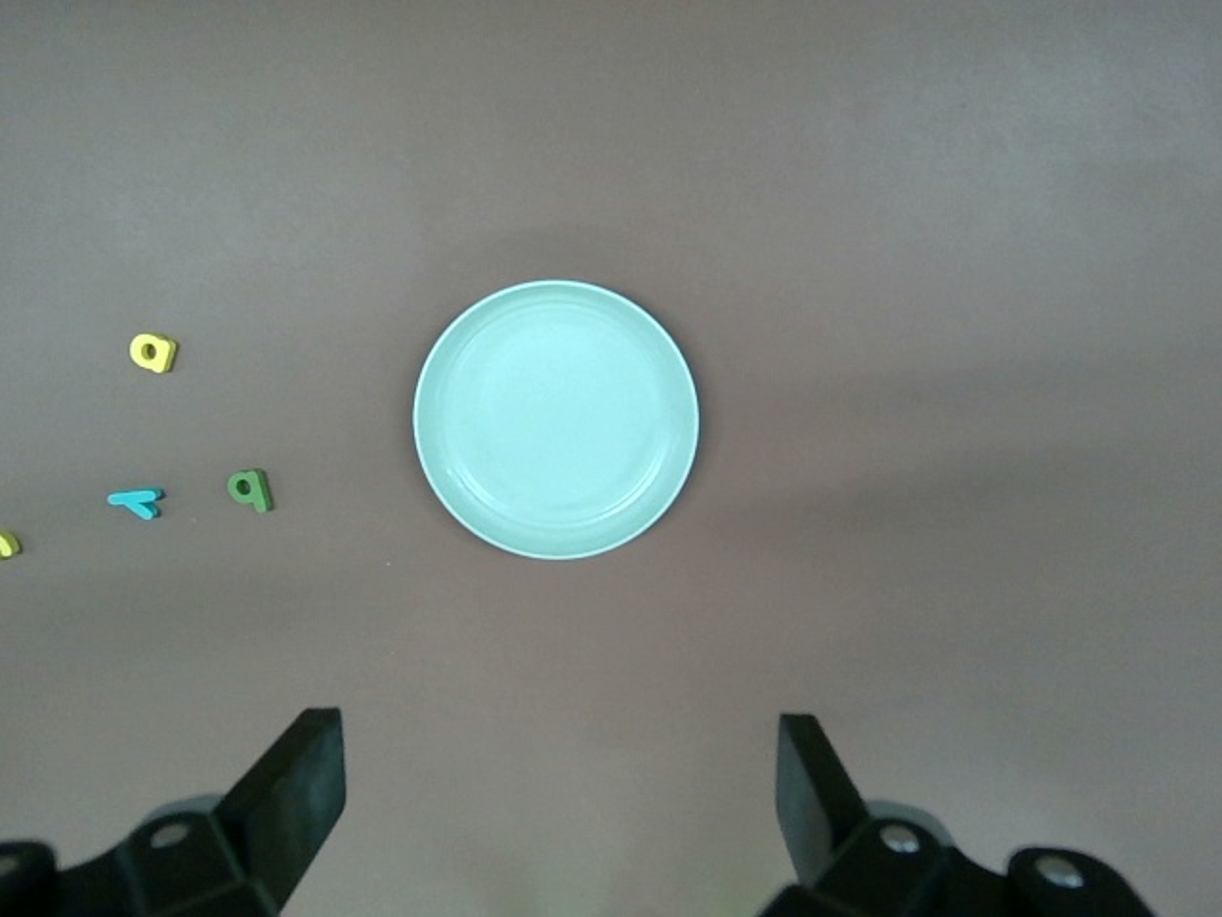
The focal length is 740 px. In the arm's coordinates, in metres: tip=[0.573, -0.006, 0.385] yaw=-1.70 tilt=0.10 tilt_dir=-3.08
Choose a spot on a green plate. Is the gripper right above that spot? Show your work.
Green plate: pixel (558, 421)
Spot straight below the gripper: (584, 429)
Error right in the picture ≈ -0.018 m
Error up in the picture ≈ 0.007 m
Picture right, in the arm's axes = (cos(yaw), sin(yaw)) = (cos(-1.70), sin(-1.70)) = (-0.129, -0.992)
Picture up, in the arm's axes = (-sin(yaw), cos(yaw)) = (0.992, -0.129)
Move = error right × picture right + error up × picture up = -0.018 × (-0.129, -0.992) + 0.007 × (0.992, -0.129) = (0.009, 0.017) m
New position = tip + move = (0.573, -0.006) + (0.009, 0.017) = (0.582, 0.011) m
Distance to move = √(0.009² + 0.017²) = 0.019 m
Lined up (within 0.02 m)? 0.019 < 0.02, so yes
